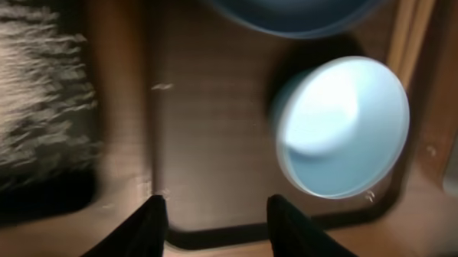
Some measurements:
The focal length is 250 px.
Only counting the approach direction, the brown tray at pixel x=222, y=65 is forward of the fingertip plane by 14.2 cm.
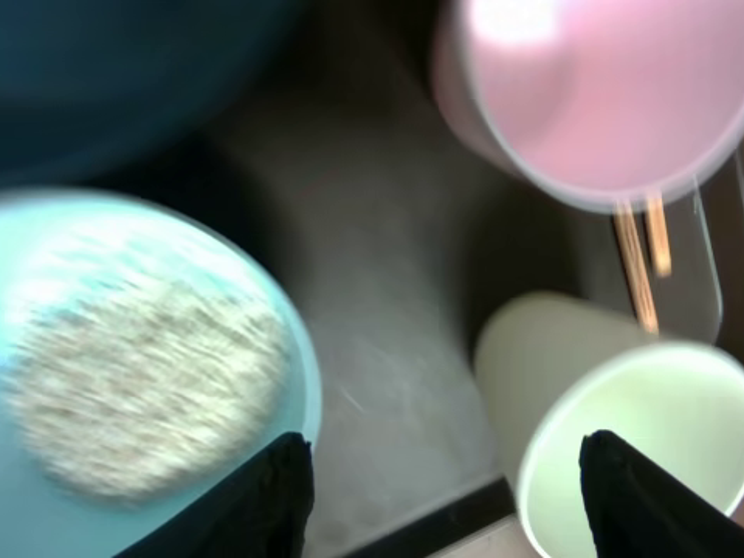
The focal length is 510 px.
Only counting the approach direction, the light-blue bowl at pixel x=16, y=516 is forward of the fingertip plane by 3.6 cm.
